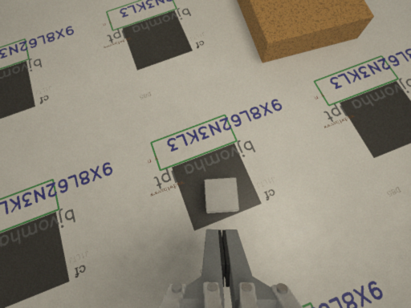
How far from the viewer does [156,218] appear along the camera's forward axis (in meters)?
0.23

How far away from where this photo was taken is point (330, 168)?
238 mm

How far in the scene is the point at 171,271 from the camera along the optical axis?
21.8cm

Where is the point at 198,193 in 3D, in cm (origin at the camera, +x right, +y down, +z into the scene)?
(-0.7, 3.9, 23.7)

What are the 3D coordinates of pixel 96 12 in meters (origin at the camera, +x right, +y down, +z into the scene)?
(-0.143, -0.185, 0.308)

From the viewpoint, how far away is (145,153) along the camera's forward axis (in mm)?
251

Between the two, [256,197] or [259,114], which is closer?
[256,197]

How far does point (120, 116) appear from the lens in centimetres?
26.5

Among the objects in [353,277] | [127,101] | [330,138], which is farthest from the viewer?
[127,101]

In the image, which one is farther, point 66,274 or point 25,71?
point 25,71

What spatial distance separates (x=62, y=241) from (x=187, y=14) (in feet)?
0.97

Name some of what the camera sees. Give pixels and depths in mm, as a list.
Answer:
- block (221, 195): 207 mm

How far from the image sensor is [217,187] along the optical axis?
209 millimetres

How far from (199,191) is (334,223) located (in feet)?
0.43

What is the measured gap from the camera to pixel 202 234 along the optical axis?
0.740ft

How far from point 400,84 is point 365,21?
0.08m

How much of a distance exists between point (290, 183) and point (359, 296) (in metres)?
0.11

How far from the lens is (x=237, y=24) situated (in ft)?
0.96
